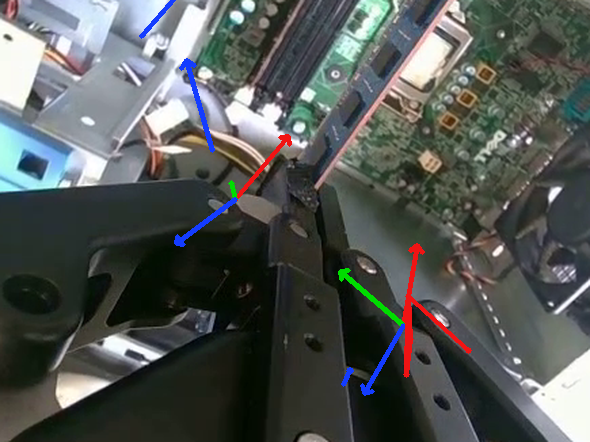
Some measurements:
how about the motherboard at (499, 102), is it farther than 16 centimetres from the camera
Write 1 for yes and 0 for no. 1
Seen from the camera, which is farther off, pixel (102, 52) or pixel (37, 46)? Pixel (102, 52)
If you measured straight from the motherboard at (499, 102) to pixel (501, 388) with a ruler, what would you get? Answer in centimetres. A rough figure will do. 30 centimetres
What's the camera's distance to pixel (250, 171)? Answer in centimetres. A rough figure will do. 38 centimetres
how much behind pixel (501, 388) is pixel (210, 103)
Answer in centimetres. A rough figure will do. 27 centimetres
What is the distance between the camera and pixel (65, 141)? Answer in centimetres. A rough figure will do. 22 centimetres
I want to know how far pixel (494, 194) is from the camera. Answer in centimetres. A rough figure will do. 40 centimetres
